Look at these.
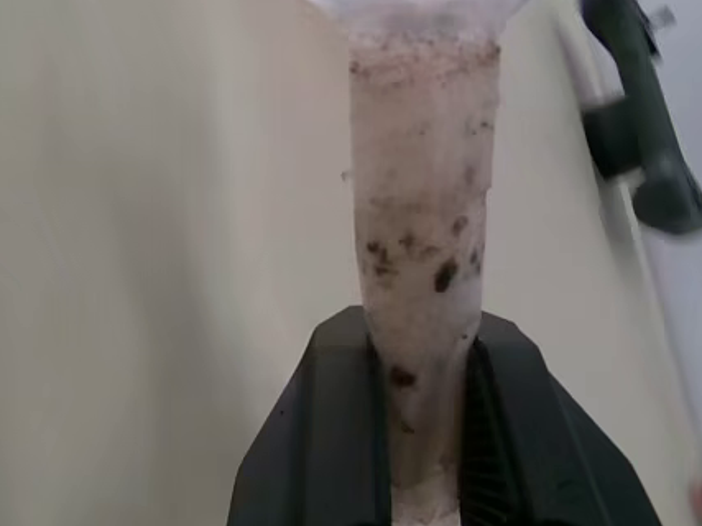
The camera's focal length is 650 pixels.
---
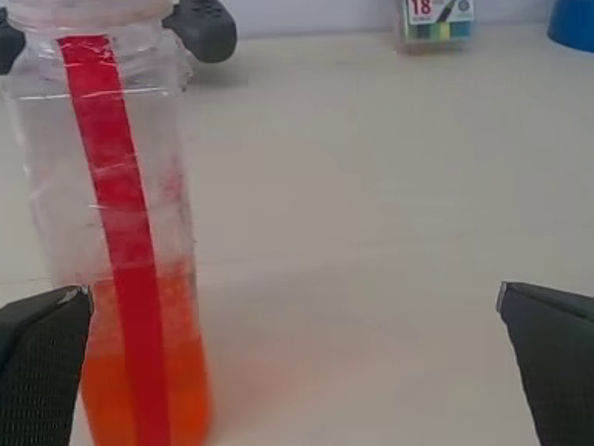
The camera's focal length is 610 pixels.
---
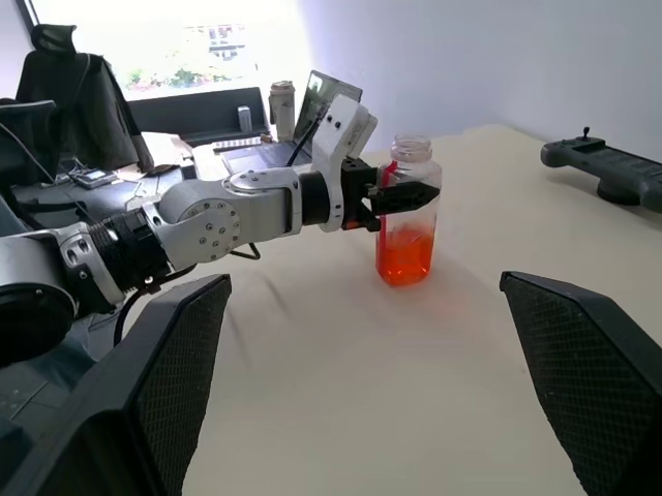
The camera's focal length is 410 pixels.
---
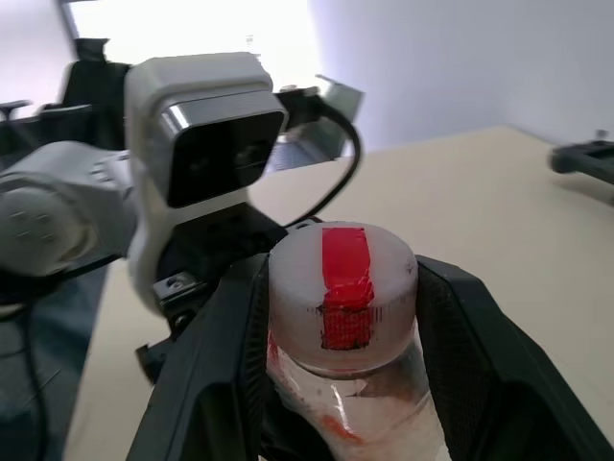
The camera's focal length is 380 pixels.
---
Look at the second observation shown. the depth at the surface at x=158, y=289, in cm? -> About 17.6 cm.
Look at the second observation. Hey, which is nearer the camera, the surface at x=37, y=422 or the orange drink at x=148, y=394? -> The surface at x=37, y=422.
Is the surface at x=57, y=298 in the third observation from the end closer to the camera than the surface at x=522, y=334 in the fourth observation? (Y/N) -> N.
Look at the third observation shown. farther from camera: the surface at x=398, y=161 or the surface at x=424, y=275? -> The surface at x=424, y=275.
